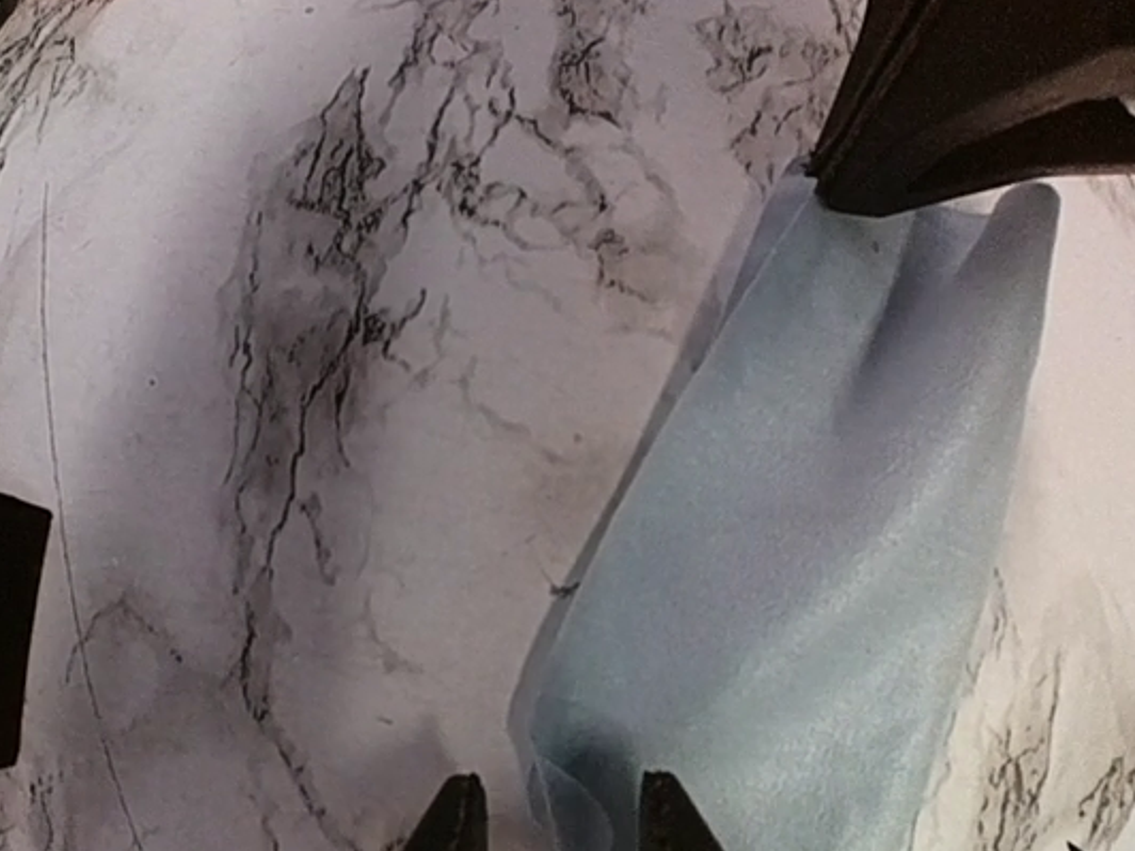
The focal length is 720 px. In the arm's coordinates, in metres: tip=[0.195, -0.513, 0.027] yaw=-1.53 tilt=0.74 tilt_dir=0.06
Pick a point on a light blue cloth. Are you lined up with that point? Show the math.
Light blue cloth: at (762, 638)
Going straight down, the gripper lands at: (563, 792)
Gap right in the image: about 0.031 m
Gap up in the image: about 0.024 m
Image right, in the arm's axes = (cos(yaw), sin(yaw)) = (cos(-1.53), sin(-1.53)) = (0.041, -0.999)
Image up, in the arm's axes = (-sin(yaw), cos(yaw)) = (0.999, 0.041)
Move = gap right * image right + gap up * image up = 0.031 * (0.041, -0.999) + 0.024 * (0.999, 0.041) = (0.025, -0.030) m
Target = tip + move = (0.195, -0.513) + (0.025, -0.030) = (0.220, -0.543) m
Distance to move = sqrt(0.025^2 + (-0.030)^2) = 0.039 m
Lined up (within 0.02 m)? 0.039 >= 0.02, so no
